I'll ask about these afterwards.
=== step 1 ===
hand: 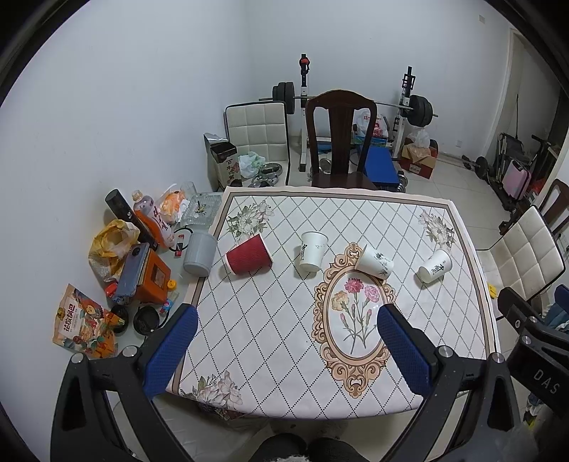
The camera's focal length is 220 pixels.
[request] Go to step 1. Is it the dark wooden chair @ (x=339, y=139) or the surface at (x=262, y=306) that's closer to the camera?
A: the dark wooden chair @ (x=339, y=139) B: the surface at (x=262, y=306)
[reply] B: the surface at (x=262, y=306)
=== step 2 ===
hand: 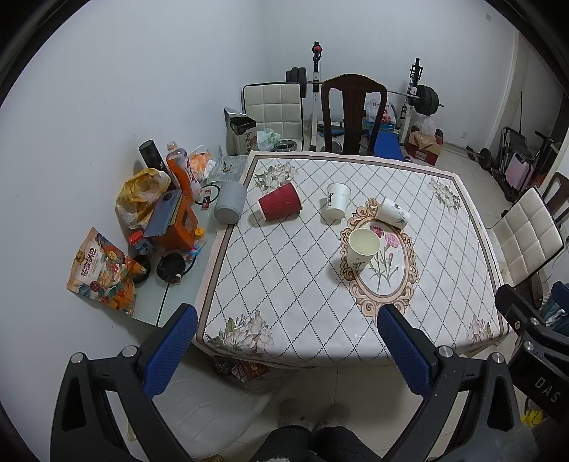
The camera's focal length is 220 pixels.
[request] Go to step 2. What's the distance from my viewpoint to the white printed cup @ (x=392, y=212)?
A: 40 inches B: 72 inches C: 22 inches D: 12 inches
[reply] C: 22 inches
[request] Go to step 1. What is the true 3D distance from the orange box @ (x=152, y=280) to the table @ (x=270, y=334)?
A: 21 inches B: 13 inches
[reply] B: 13 inches
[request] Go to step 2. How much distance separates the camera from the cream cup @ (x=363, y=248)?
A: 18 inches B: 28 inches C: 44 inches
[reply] A: 18 inches
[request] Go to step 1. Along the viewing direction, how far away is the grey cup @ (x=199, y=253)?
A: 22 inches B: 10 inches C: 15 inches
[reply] A: 22 inches
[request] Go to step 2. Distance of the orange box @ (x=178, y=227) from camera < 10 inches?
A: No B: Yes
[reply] A: No
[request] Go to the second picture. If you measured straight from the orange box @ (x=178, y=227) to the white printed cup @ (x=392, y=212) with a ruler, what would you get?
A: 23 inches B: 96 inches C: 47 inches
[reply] A: 23 inches
